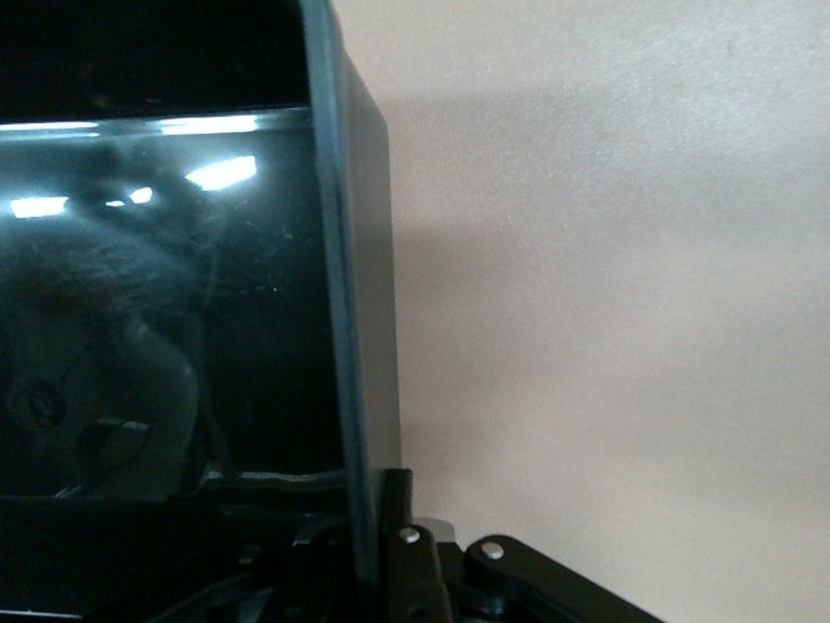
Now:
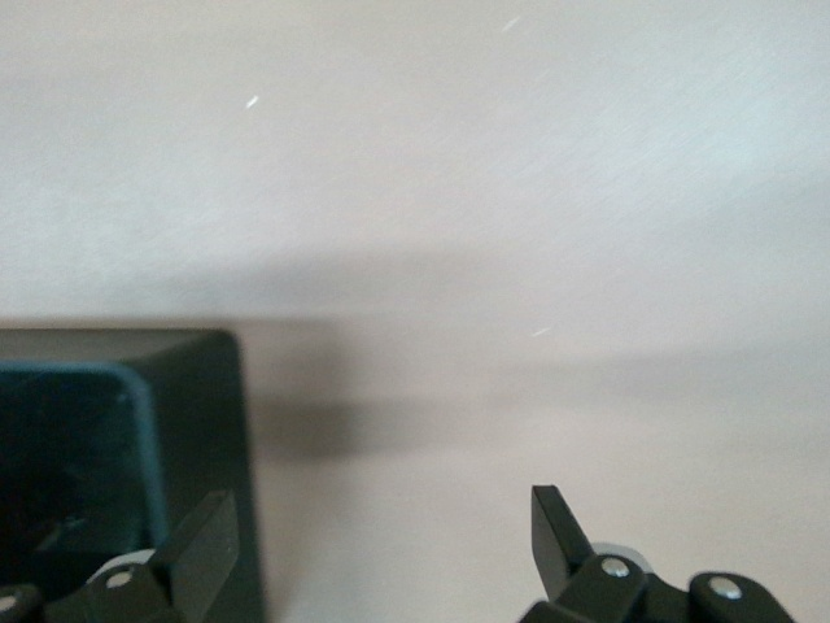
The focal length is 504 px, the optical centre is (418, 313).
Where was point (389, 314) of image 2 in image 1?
[647, 71]
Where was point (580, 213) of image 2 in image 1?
out of view
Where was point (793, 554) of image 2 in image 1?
out of view
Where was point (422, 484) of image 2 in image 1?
[670, 343]
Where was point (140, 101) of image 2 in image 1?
out of view
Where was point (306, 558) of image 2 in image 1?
[486, 459]
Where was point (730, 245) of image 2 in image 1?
out of view
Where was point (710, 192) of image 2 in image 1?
out of view
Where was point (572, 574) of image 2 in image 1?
on the gripper
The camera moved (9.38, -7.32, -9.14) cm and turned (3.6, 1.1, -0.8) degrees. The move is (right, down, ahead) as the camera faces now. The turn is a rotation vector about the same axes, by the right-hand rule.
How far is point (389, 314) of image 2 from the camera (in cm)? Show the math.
Same point in image 1: (647, 71)
Lens distortion: small
With the camera's turn undone = (647, 71) rotated by (-3.6, -1.1, 0.8) degrees = (632, 114)
Disparity in x = 632 - 389 = 243 px
Pixels from centre = 632 - 418 = 214 px
Depth = (focal length * move right - pixels from centre * move ahead) / disparity = (504 * 9.38 - 214 * (-9.14)) / 243 = (4727.52 - (-1955.96)) / 243 = 6683.48 / 243 = 27.5 cm
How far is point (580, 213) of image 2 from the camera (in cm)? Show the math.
Same point in image 1: out of view, so can't triangulate
Depth by eye: about 25.2 cm
